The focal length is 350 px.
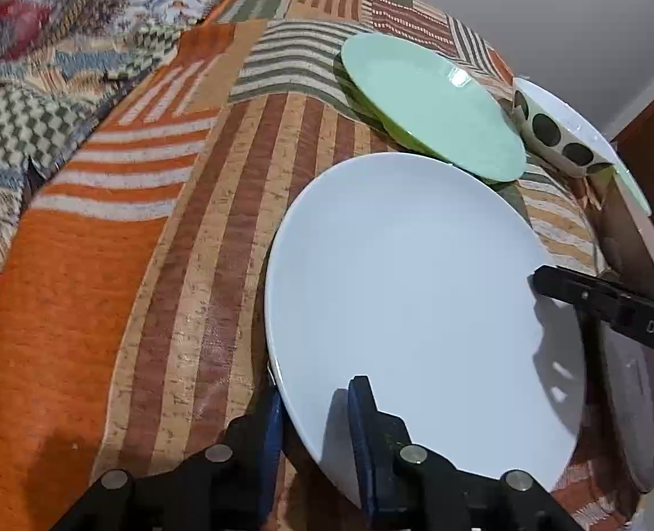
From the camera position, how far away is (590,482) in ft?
0.451

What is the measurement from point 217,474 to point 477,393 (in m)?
0.125

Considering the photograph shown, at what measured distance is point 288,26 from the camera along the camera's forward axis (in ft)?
0.918

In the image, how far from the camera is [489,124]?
0.948 ft

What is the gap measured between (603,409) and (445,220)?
0.553ft

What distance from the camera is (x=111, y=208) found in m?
0.157

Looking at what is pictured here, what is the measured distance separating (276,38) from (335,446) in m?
0.308

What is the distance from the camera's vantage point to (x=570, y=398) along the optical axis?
0.155 m

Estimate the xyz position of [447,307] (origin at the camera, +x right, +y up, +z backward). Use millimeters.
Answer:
(59, -20, -164)

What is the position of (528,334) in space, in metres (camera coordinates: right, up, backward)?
(0.116, -0.037, -0.174)

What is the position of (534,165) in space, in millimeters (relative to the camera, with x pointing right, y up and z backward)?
(195, 99, -278)

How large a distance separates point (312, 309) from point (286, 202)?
0.052 m

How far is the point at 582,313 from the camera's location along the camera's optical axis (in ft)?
0.635

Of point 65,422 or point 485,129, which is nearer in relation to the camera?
point 65,422

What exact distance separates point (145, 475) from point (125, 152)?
7.41 inches

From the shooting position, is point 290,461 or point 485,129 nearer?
point 290,461

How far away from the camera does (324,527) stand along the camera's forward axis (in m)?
0.096

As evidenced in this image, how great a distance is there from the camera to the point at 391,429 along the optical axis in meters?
0.088

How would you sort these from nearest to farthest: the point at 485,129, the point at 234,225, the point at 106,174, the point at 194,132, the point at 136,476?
the point at 136,476 → the point at 234,225 → the point at 106,174 → the point at 194,132 → the point at 485,129

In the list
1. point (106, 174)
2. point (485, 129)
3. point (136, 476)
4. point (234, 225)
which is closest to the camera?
point (136, 476)

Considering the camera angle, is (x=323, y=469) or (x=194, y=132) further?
(x=194, y=132)

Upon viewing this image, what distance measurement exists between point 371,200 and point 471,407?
108 millimetres

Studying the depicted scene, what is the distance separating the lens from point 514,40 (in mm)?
1299
